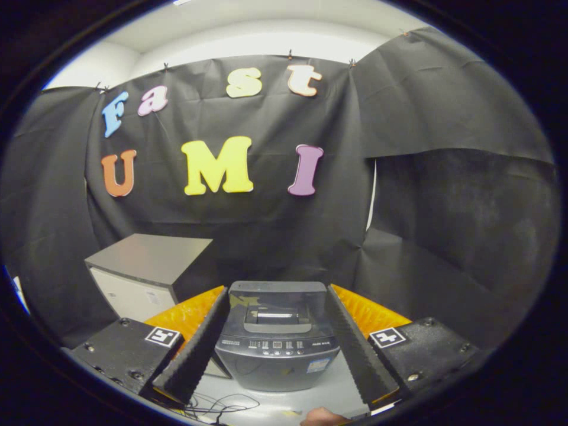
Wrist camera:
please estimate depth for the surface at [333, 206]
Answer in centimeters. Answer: The camera is 98.1 centimeters from the surface at [333, 206].
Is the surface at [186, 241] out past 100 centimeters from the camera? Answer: nope
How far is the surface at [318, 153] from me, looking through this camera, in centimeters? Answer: 89.8 centimeters.
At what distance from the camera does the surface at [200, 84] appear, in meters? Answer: Roughly 0.682 meters.
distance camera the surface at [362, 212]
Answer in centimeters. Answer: 90.0 centimeters.
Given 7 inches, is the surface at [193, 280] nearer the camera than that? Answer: nope
